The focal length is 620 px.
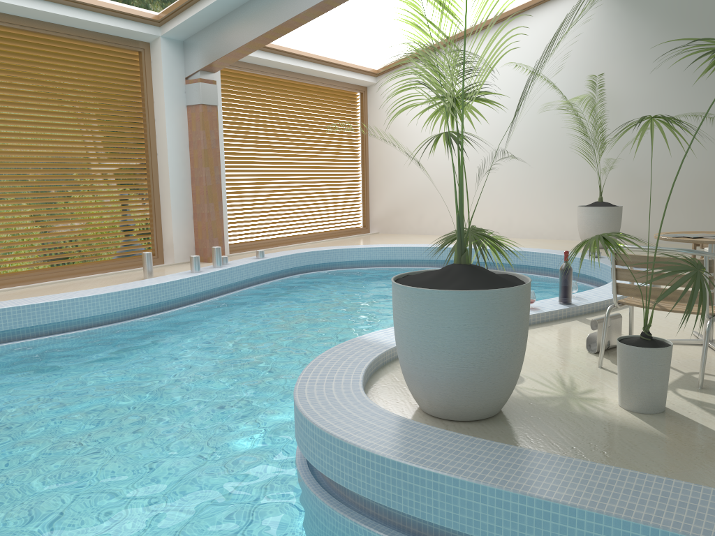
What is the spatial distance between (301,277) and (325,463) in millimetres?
6394

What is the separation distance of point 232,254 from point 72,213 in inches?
368

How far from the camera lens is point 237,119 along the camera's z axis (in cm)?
1012

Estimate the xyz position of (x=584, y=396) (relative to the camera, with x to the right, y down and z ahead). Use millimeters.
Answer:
(1161, 660, 3171)

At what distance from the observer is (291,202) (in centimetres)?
1134

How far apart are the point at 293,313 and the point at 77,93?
4.11 m

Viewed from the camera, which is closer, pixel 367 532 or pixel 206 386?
pixel 367 532

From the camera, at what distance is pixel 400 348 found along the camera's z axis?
115 inches

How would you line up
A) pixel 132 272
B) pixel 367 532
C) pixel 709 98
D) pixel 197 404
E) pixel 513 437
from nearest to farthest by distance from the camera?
1. pixel 367 532
2. pixel 513 437
3. pixel 197 404
4. pixel 132 272
5. pixel 709 98

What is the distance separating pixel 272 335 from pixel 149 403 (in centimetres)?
179

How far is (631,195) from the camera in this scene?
10.2 meters

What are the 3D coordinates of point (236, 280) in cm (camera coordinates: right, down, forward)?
(-153, 16, 783)

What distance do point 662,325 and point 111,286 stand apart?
203 inches

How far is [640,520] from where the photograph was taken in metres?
1.88

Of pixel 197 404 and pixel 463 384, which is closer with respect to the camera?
pixel 463 384

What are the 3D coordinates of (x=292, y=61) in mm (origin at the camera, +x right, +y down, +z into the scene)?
(-1087, -3483, 10418)

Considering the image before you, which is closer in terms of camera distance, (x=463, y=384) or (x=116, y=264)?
(x=463, y=384)

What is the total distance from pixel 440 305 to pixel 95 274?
636cm

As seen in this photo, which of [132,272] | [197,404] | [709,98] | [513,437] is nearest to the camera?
[513,437]

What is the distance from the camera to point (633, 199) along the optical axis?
10159mm

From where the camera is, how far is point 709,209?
31.4 feet

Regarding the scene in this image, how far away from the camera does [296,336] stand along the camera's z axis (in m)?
5.55

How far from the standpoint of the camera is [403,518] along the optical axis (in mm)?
2471
